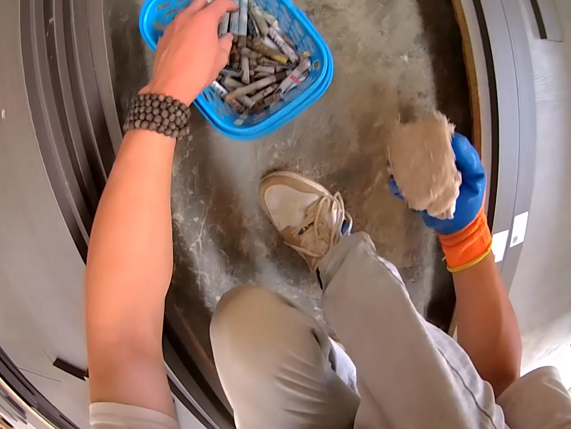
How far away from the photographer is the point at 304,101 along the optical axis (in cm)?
33.2

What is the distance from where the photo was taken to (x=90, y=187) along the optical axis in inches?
10.89

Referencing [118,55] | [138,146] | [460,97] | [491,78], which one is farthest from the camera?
[460,97]

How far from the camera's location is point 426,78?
0.418m

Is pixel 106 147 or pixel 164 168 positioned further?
pixel 106 147

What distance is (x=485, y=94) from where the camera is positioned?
30.2 cm

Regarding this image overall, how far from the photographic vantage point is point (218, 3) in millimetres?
251

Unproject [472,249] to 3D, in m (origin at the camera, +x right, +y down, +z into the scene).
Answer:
(0.243, 0.048, 0.305)

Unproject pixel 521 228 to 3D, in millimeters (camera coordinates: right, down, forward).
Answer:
(423, 32, 370)

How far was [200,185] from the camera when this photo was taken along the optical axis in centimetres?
49.3

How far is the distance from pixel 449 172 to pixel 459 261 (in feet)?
0.454

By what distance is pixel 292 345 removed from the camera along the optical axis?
0.341 metres

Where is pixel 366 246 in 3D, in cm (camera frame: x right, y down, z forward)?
(10.9, 4.4, 36.8)

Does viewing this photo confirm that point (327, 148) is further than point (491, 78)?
Yes

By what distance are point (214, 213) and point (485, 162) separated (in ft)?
1.556

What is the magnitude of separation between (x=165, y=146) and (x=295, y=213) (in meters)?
0.258

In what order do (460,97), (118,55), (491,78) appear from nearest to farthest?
(491,78) < (118,55) < (460,97)

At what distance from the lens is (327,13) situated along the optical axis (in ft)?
1.235

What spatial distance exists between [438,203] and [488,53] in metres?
0.239

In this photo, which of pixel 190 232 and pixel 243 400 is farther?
pixel 190 232

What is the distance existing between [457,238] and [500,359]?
185 millimetres

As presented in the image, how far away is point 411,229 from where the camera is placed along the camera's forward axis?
21.24 inches

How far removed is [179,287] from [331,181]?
39.0 centimetres
